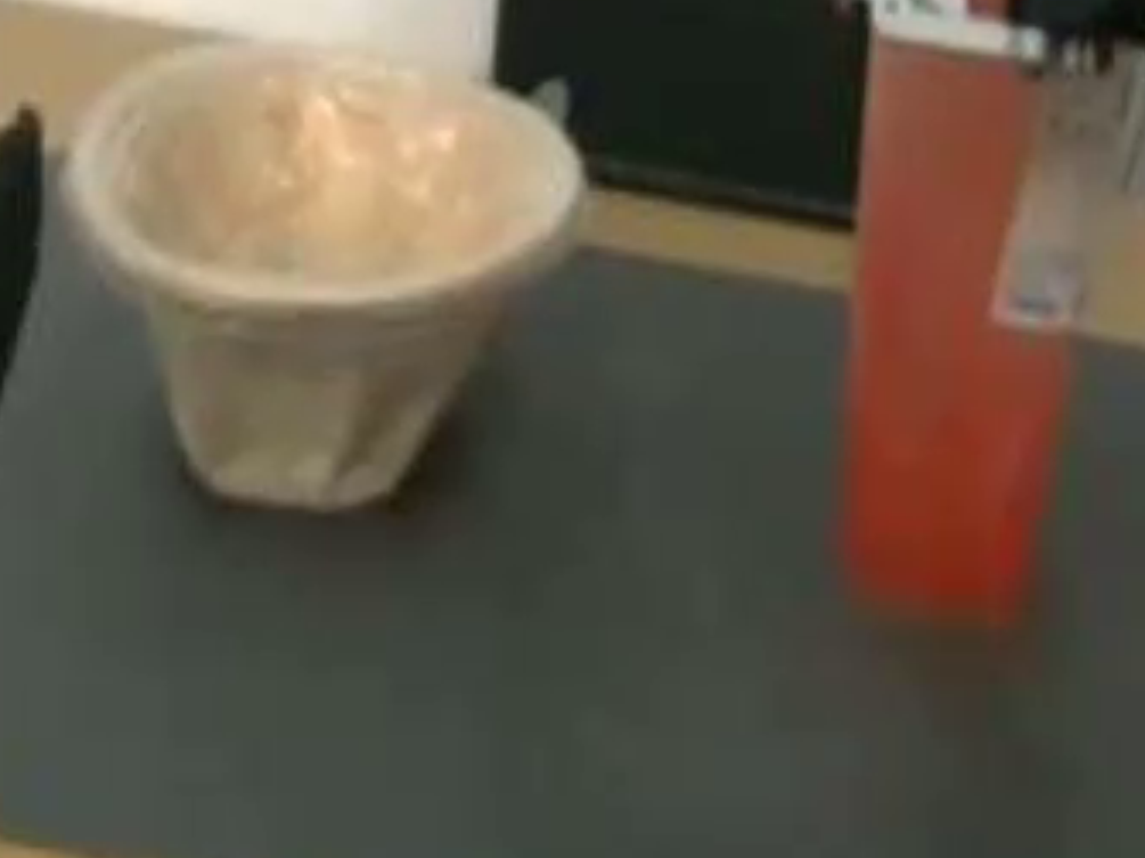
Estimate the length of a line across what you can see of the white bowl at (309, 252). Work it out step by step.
Real size ≈ 13.3 cm
Edge pixels: (99, 102), (469, 366)
Size in the image = sqrt((469 - 99)^2 + (366 - 102)^2) = 455 px
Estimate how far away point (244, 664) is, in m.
0.404
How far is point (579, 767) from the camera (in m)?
0.386
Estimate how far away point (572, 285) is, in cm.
65.9
